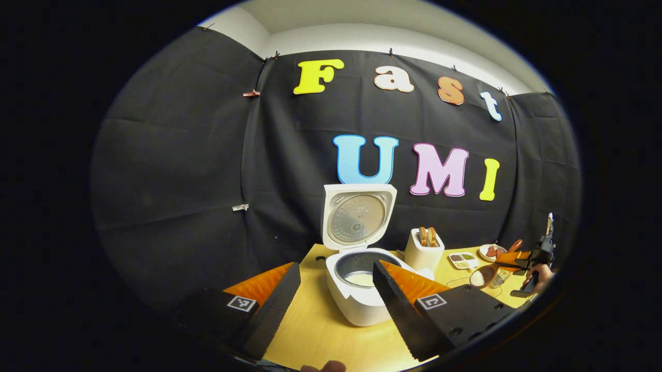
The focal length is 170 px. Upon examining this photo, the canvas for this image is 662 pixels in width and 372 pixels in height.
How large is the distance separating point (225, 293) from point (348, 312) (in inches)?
14.56

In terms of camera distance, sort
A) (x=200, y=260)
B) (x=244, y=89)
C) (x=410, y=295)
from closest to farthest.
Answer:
(x=410, y=295), (x=200, y=260), (x=244, y=89)

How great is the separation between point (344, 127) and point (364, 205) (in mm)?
502

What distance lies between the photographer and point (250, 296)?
0.077 m

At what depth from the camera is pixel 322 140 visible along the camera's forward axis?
31.57 inches

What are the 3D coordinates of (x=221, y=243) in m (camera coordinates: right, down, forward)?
(-0.565, 0.313, 0.664)

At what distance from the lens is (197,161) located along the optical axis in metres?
0.535

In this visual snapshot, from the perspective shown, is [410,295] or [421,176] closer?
[410,295]

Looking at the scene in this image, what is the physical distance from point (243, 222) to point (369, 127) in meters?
0.903

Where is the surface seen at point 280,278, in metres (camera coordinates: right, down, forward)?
(-0.041, 0.080, 0.109)

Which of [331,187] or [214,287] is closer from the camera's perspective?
[331,187]

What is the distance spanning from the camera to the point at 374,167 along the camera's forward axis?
79.3 centimetres

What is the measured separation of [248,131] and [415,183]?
3.152ft

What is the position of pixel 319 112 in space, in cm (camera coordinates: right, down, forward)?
(-6.9, -45.9, 78.0)

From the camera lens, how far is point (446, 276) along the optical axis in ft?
1.568

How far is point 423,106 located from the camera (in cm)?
70.3

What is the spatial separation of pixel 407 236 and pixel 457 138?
0.692 metres

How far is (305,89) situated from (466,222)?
1.279 m

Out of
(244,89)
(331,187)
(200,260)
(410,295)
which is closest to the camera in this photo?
(410,295)

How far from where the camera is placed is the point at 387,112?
74.1cm

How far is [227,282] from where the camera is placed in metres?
0.640

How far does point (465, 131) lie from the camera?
2.204ft
